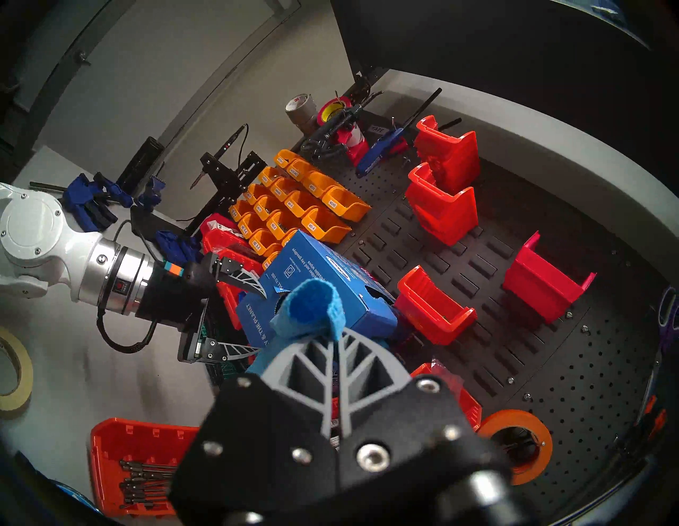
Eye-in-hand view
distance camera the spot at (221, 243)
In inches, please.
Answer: approx. 27.2 inches
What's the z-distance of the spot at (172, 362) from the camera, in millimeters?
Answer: approx. 428 millimeters
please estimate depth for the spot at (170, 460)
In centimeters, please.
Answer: approx. 27.5 centimeters
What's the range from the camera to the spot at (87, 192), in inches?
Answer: approx. 19.7 inches
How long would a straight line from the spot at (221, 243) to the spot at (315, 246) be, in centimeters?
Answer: approx. 40.8 centimeters
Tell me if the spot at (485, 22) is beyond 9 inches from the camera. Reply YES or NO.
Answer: YES
